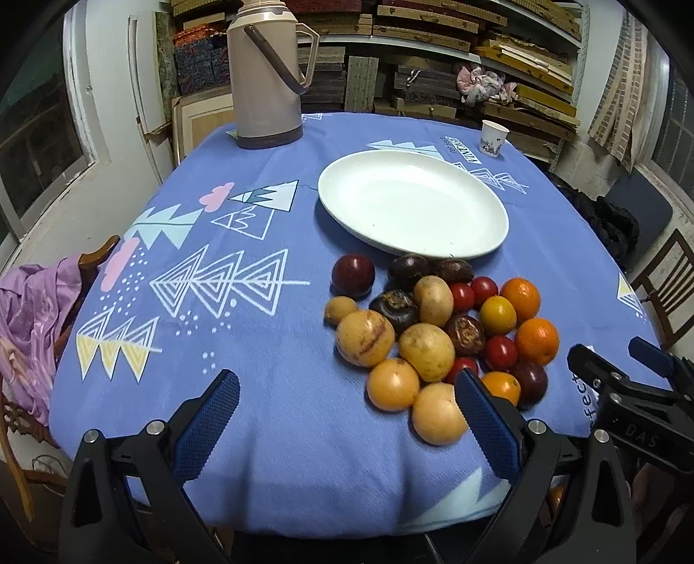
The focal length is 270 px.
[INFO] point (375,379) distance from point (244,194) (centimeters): 25.0
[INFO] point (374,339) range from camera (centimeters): 17.5
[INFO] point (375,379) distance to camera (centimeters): 17.1
